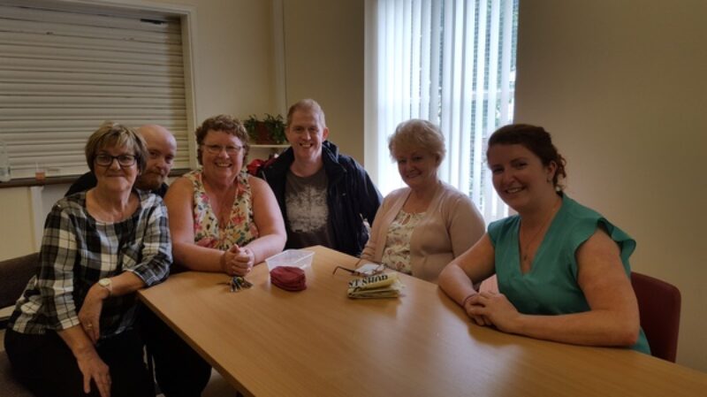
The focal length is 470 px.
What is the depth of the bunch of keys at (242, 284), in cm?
162.5
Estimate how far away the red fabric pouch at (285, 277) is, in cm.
160.0
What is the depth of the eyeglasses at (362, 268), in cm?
175.3
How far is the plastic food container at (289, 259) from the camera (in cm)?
182.9
